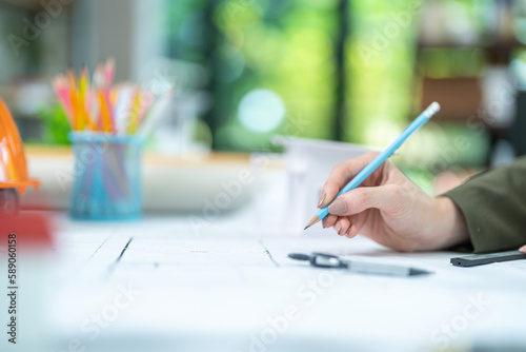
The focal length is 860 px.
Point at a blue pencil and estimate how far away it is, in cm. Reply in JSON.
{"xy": [380, 158], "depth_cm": 80.0}
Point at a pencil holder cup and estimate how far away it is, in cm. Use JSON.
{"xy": [106, 176], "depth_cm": 99.2}
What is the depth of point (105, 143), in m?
0.982
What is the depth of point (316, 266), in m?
0.725
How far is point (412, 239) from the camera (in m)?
0.844
